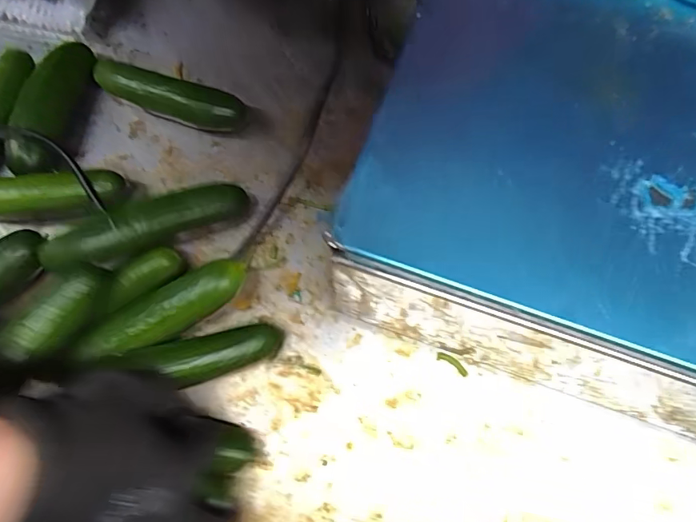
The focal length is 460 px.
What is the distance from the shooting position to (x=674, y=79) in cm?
21.0

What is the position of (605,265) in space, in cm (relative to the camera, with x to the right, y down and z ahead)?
(10.4, 0.2, 18.5)

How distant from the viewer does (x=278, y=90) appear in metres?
0.400

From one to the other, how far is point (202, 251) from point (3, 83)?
0.205 metres

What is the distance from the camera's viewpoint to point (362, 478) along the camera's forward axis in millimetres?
317

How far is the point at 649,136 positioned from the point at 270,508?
31.0 cm

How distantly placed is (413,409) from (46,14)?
44.9cm

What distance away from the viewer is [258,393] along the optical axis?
0.331 m

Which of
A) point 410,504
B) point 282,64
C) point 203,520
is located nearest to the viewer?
point 203,520

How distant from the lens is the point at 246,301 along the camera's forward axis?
350 mm

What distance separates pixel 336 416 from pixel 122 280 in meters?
0.177

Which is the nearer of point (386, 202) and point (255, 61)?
point (386, 202)

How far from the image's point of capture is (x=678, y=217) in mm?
190

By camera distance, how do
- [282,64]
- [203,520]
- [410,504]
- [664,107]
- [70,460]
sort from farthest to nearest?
[282,64] > [410,504] > [203,520] > [664,107] > [70,460]

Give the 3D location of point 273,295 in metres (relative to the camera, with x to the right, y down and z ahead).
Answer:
(-0.058, 0.027, 0.352)

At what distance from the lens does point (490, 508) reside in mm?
312

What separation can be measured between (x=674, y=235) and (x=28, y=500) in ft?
0.896

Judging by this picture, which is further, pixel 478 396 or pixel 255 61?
pixel 255 61

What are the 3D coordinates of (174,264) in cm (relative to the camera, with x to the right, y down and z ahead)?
(-12.7, 0.3, 33.7)

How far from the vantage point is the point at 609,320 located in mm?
177

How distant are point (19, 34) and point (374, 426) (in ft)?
1.484

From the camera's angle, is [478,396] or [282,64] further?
[282,64]

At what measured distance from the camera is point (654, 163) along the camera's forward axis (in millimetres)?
196
